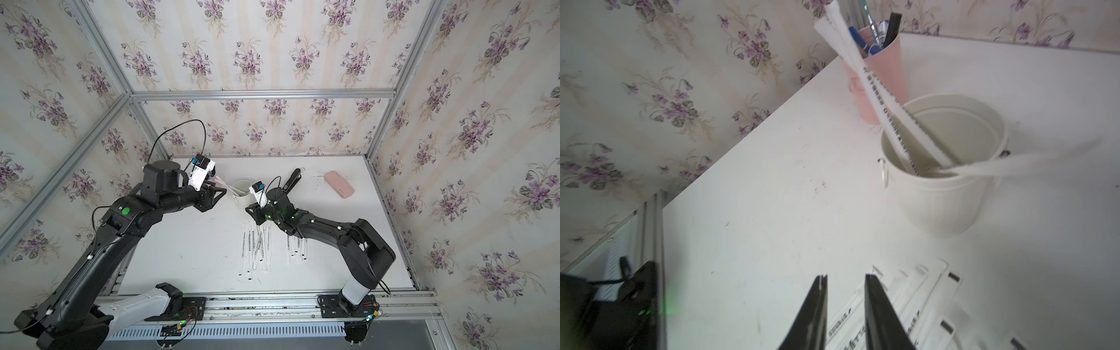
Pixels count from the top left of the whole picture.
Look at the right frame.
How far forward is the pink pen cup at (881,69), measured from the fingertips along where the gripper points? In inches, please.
About 9.9 inches along the axis.
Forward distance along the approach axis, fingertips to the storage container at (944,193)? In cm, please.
6.8 centimetres forward.
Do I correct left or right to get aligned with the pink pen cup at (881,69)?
Right!
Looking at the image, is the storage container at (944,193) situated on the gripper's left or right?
Should be right.
